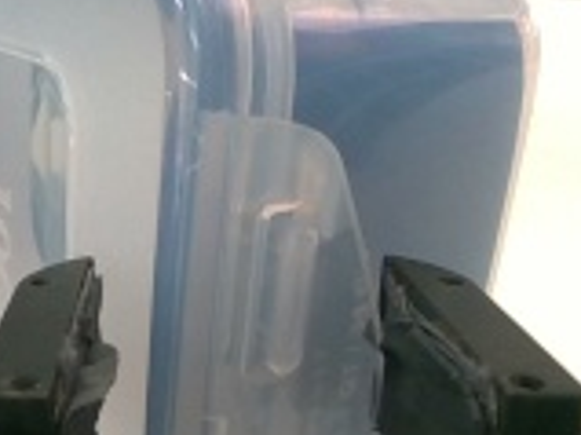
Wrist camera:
camera to the spot at pixel <465, 371> distance pls Answer: roughly 8.1 centimeters
How far is the spot at pixel <42, 400> from where the picture was taken? Answer: roughly 6.6 centimeters
farther from camera: the spot at pixel <443, 305> or the spot at pixel <31, 389>? Answer: the spot at pixel <443, 305>
How far is the spot at pixel <202, 16> located from the spot at pixel <443, 305>? Answer: roughly 4.1 centimeters
What depth would a depth sensor at the camera report for the spot at pixel <206, 118>? Answer: roughly 8.4 centimeters
Guess how far the spot at pixel <202, 16> is from the lens. Answer: roughly 8.3 centimeters
Using depth, how far is the spot at pixel <206, 118> from the spot at pixel <42, 400>? Answer: roughly 3.4 centimeters
So how far away from us is the spot at pixel <239, 104> in this picture? Answer: roughly 8.5 centimeters
